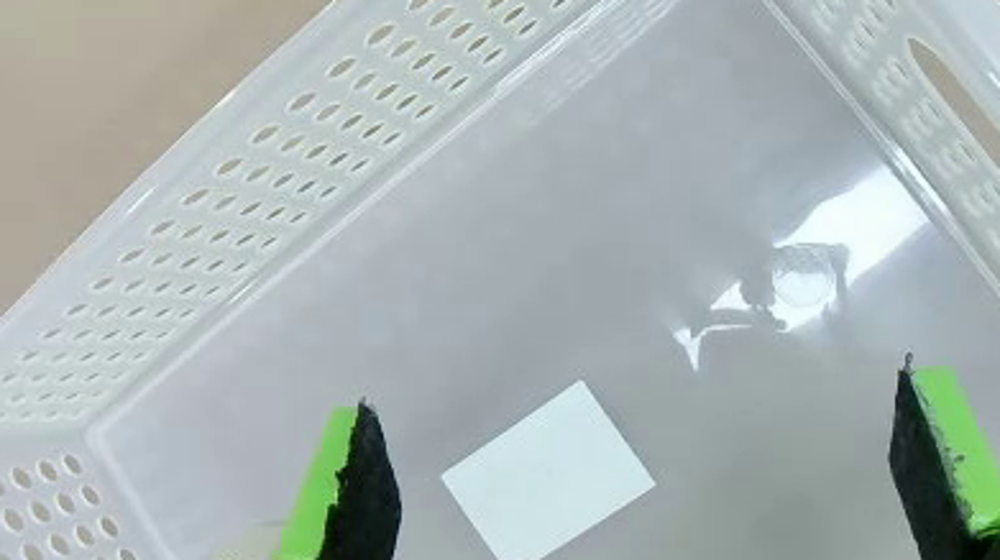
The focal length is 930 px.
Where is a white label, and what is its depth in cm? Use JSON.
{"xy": [553, 474], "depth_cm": 24.6}
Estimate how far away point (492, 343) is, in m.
0.252
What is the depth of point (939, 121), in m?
0.212
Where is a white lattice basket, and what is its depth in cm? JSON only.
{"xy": [663, 83], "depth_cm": 25.1}
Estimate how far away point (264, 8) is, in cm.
27.2
